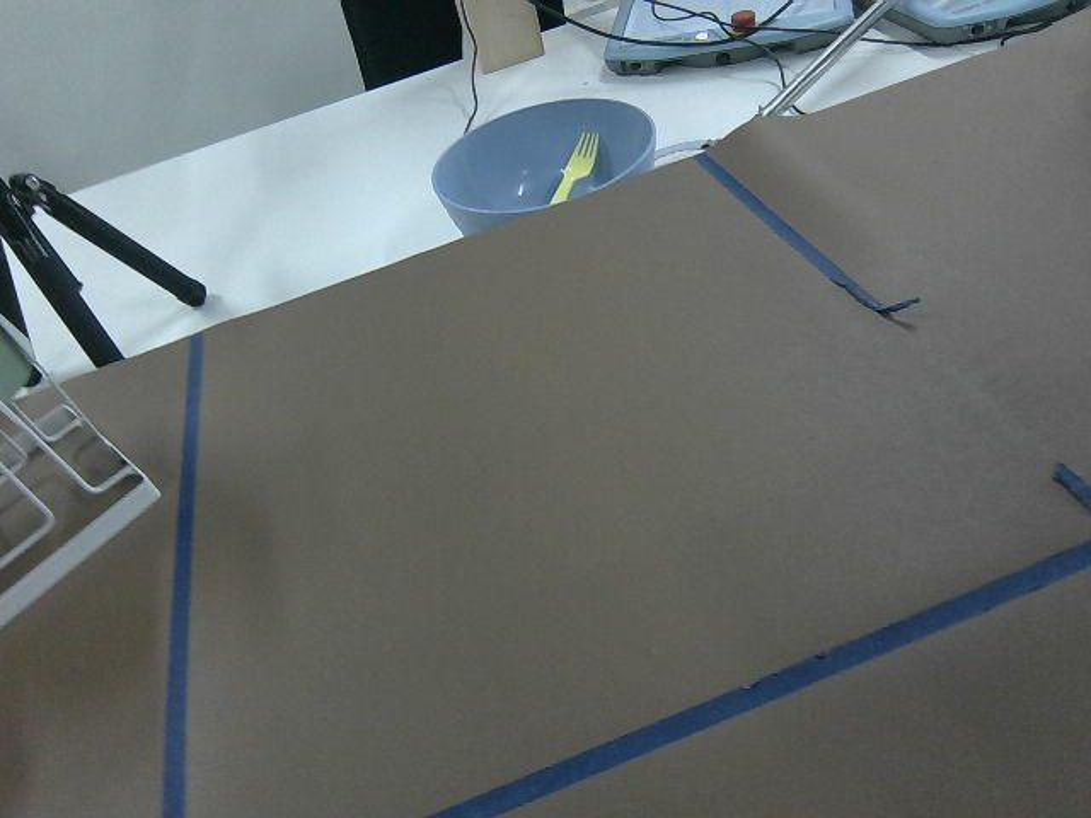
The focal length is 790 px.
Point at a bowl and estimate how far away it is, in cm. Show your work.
Position in the image: (498, 174)
Edges: (435, 194), (648, 117)
Span in pixels = √((648 − 435)² + (194 − 117)²) = 226 px
Real span ≈ 19.7 cm
Distance from the camera = focal length × real span / span in pixels = 790 × 19.7 / 226 = 68.9 cm
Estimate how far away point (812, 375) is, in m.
0.41
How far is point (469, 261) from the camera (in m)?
0.56
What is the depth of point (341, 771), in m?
0.32
